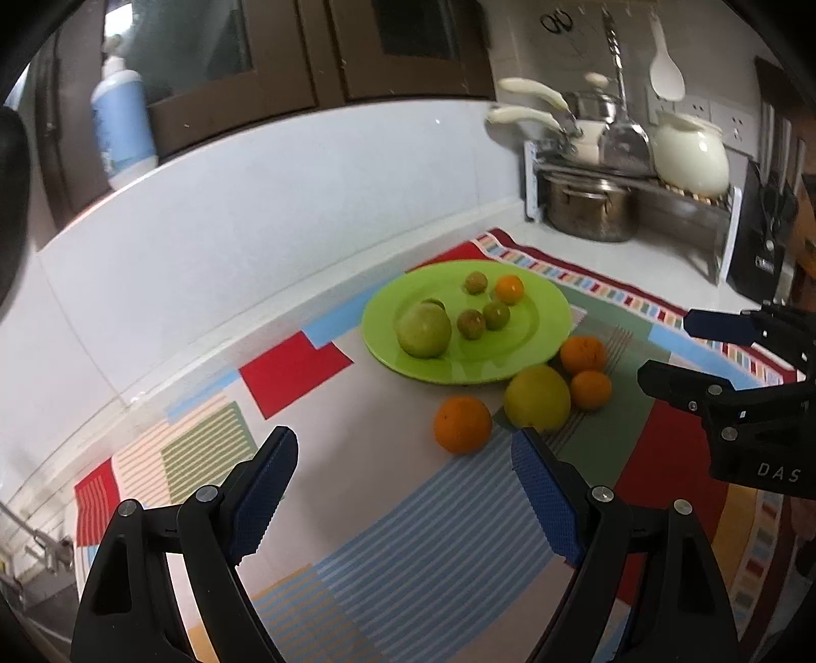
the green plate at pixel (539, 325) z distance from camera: 29.3 centimetres.
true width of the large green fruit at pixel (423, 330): 4.9 centimetres.
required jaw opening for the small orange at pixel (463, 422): 4.0 centimetres.
